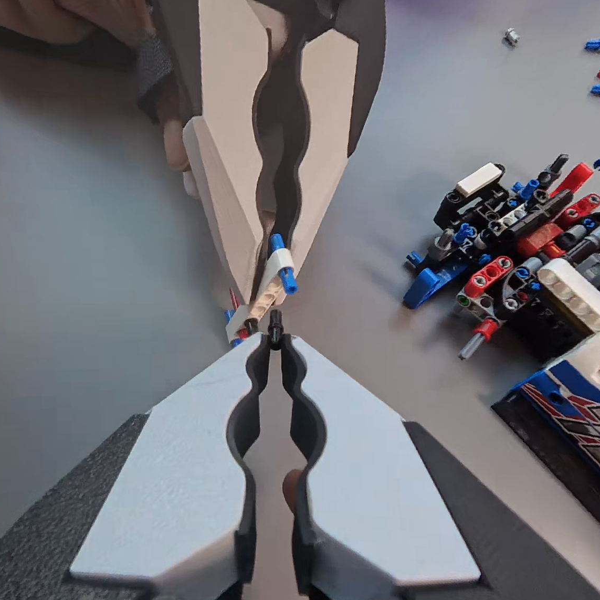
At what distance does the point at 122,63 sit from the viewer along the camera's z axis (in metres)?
0.280

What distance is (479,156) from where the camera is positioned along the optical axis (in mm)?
270

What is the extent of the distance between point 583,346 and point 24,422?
0.220 metres

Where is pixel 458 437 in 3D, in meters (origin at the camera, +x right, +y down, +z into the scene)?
(0.069, 0.061, 0.180)

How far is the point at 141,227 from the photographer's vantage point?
0.220 meters

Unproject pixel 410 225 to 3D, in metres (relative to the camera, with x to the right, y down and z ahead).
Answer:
(0.057, -0.036, 0.239)

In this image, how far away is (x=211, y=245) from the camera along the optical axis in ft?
0.718

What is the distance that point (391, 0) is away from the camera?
33.9cm

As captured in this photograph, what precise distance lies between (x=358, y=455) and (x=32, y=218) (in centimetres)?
21.1

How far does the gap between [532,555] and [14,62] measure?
1.121ft

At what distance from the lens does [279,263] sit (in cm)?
15.6

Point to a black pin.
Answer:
[275,327]

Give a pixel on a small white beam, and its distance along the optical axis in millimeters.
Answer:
[269,290], 164 millimeters

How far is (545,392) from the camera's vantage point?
0.176 m

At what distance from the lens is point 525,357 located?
0.204 metres

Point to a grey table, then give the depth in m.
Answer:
(38,254), 0.206 m

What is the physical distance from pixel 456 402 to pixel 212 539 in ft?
0.501
